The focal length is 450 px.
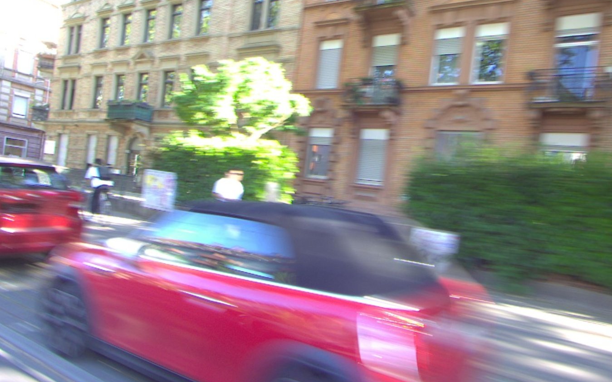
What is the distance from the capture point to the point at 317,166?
757 inches

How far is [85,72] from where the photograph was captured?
97.6 ft

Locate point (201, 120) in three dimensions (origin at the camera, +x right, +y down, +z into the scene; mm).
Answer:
(-3385, -2198, 14993)

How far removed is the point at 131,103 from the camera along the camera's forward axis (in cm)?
2461

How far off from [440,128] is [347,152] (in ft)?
12.8

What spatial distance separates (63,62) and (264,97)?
24718 millimetres

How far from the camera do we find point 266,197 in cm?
1077

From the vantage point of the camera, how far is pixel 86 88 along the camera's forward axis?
1162 inches

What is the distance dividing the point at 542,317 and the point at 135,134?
78.8 feet

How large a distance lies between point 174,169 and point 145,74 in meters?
14.9

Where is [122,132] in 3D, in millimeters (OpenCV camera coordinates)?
(-10511, -3226, 26665)

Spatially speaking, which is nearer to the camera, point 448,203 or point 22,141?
point 448,203

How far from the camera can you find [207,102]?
39.7 feet

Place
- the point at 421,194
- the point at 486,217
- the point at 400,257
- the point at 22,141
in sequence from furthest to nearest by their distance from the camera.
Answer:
1. the point at 22,141
2. the point at 421,194
3. the point at 486,217
4. the point at 400,257

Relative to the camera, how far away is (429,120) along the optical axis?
1600 cm

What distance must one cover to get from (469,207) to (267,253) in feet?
22.3

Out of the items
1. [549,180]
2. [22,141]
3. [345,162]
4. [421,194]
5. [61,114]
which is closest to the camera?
[549,180]

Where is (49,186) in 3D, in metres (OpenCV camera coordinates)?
(-3.76, -0.06, 6.88)

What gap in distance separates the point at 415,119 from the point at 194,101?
8088 millimetres

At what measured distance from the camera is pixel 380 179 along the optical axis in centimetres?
1733

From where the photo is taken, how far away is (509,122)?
14473 mm

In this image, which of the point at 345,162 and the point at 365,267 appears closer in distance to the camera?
the point at 365,267
